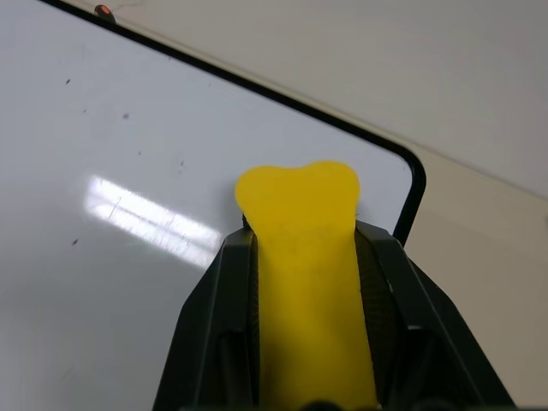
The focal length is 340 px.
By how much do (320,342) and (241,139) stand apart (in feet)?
0.26

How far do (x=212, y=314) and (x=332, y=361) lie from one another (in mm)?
34

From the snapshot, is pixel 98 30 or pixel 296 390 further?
pixel 98 30

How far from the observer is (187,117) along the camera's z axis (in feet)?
0.43

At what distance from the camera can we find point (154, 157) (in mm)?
127

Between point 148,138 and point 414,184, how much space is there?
0.334 ft

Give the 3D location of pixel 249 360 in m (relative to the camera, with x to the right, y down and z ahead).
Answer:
(-0.004, 0.029, 0.063)

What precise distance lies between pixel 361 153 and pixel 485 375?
8.5 cm

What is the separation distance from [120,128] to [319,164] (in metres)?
0.08

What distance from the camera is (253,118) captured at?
0.13 m

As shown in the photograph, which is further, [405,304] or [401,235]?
[401,235]

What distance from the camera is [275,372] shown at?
0.258ft

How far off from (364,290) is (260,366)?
0.102 feet

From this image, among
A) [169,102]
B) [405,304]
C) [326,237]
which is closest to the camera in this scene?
[405,304]

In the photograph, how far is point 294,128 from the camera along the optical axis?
13.1 centimetres

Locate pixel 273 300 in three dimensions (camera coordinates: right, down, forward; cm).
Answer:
(0.1, 2.4, 8.6)

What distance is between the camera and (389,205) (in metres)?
0.12

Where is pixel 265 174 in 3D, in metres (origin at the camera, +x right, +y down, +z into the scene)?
(-0.001, -0.009, 0.103)

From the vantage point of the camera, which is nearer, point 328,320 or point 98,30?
point 328,320

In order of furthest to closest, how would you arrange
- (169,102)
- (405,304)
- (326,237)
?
(169,102), (326,237), (405,304)

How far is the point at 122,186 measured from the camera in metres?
0.12

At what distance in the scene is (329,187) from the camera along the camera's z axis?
0.10 meters

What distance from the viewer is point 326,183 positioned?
101 mm
